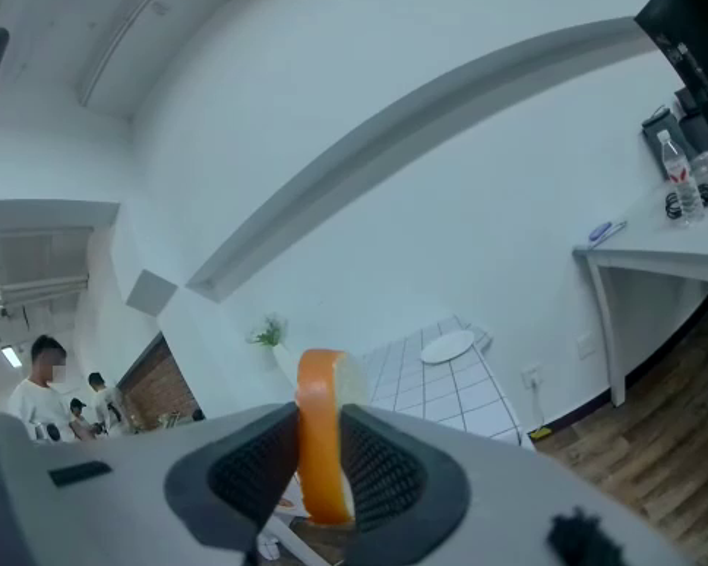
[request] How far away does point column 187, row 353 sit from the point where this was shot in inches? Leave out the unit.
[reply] 37.5
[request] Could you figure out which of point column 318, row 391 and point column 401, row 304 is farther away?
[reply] point column 401, row 304
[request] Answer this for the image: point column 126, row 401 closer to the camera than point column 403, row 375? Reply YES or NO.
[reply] NO
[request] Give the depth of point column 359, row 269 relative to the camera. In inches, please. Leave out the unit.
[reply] 33.9
